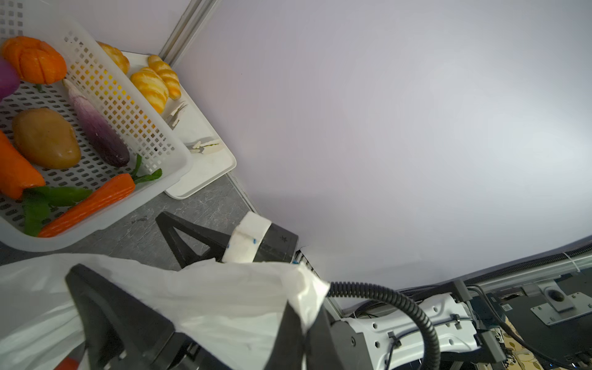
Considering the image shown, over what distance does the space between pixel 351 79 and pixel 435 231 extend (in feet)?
1.527

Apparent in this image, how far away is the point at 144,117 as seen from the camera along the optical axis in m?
0.406

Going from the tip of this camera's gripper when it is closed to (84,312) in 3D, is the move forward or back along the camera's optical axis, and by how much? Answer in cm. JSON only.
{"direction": "forward", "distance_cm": 4.1}

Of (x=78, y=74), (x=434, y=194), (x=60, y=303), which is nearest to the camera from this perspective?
(x=60, y=303)

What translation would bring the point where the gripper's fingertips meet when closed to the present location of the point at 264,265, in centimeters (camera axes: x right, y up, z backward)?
(-1.9, 0.9, -1.9)

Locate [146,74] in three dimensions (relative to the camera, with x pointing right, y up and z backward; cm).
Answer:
(-37.9, 24.8, -51.2)

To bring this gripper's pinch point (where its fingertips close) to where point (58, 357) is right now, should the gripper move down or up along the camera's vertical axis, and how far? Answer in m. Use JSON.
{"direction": "down", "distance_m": 0.056}

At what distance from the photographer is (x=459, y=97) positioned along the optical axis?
1.604 ft

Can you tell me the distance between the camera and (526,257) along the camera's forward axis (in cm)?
55.0

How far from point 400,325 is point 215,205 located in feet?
1.540

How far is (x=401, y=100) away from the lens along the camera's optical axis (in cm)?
52.3

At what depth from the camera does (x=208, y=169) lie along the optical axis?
1.918 ft

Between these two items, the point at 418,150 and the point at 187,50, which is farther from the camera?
the point at 187,50

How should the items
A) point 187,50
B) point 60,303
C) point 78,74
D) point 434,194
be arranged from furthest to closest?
point 187,50, point 434,194, point 78,74, point 60,303

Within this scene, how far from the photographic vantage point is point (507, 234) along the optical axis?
54.8 centimetres

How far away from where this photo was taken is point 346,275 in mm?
729

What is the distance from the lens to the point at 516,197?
0.518 m

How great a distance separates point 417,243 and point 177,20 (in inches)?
36.01

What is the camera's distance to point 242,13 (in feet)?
1.825

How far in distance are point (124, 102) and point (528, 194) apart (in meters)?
0.923

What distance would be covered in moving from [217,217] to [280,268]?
486 millimetres

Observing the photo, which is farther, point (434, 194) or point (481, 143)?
point (434, 194)

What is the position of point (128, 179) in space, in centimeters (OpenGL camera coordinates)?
(-30.6, 0.4, -37.0)

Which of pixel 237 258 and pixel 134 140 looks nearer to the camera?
pixel 237 258

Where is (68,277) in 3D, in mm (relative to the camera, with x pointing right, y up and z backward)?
(-148, -57, -133)

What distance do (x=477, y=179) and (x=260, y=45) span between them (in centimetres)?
65.9

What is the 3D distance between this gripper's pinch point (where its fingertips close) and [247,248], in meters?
0.056
